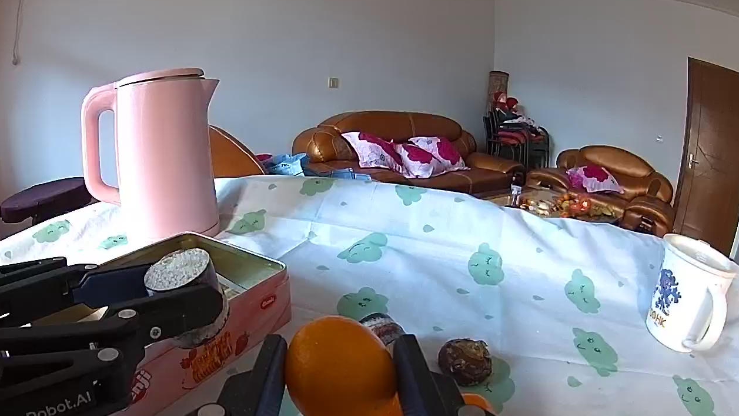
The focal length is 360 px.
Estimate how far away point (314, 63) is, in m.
2.691
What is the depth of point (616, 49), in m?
2.631
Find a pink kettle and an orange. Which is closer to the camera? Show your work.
Pink kettle: pixel (164, 192), depth ≈ 41.1 cm
Orange: pixel (338, 367), depth ≈ 10.5 cm
Comparison: 10.5 < 41.1
Answer: orange
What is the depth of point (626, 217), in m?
2.283
